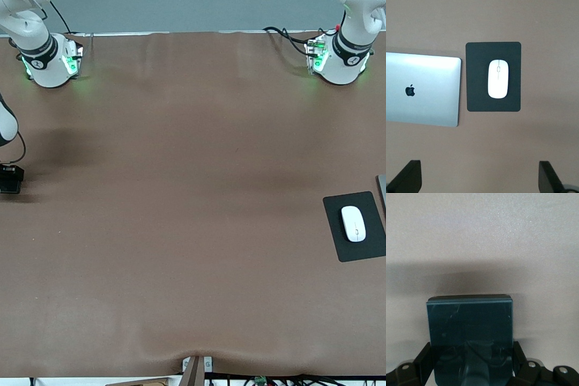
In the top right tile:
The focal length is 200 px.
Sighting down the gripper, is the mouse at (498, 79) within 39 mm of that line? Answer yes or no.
No
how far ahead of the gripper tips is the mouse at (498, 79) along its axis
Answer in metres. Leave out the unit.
0.432
